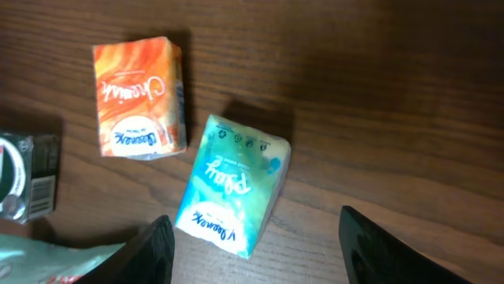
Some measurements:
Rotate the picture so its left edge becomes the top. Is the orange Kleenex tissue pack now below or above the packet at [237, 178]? Above
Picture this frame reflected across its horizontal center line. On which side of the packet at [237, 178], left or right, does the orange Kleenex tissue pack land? Left
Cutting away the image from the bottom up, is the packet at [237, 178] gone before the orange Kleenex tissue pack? Yes
